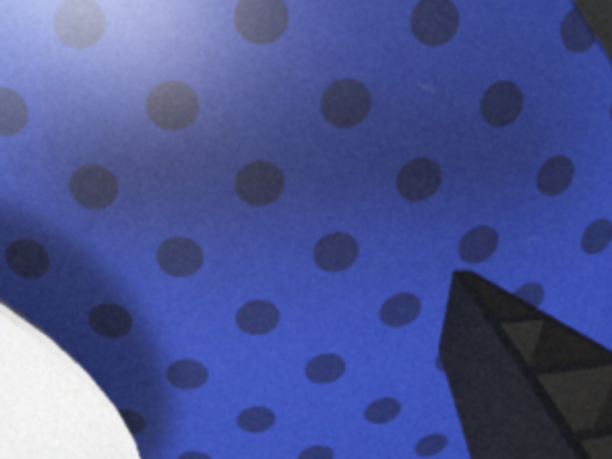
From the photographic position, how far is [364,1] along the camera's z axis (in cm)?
15.3

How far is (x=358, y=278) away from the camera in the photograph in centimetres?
19.4

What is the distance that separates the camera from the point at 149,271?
0.182m

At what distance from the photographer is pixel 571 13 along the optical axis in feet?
0.532

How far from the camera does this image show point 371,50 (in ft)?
0.524

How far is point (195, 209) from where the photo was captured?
0.573ft

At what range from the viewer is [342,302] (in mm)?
198
